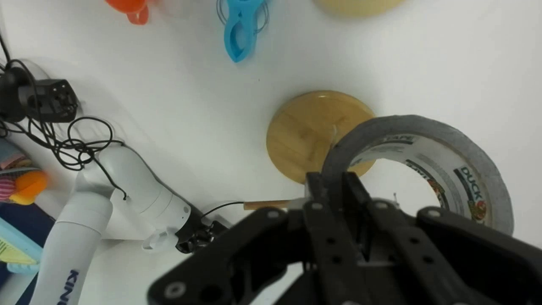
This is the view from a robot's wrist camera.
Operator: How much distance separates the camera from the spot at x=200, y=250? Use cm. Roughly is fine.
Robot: 10
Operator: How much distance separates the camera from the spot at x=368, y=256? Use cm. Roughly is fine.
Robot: 13
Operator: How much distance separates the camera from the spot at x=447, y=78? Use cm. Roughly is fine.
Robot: 36
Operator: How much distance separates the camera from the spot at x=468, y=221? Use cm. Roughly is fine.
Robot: 12
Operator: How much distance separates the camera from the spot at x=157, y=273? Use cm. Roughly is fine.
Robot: 81
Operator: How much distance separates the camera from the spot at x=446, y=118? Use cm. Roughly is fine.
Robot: 40
